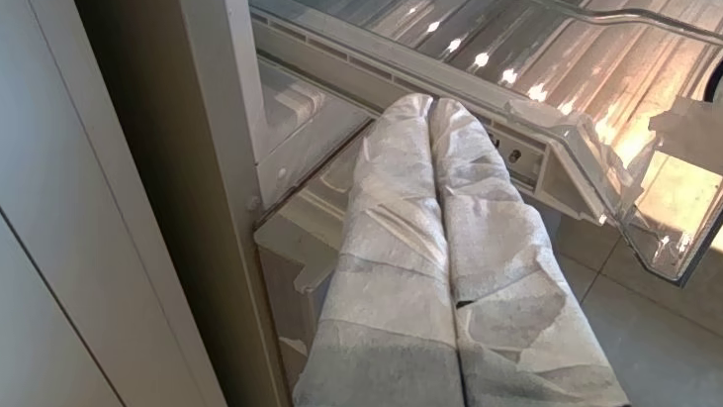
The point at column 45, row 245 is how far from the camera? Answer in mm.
327 mm

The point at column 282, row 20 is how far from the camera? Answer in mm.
388 mm

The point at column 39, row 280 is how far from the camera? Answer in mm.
335 mm

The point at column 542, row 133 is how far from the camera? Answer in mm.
314 mm

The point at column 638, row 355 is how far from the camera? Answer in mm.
1252 mm

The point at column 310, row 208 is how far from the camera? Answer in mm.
437 mm

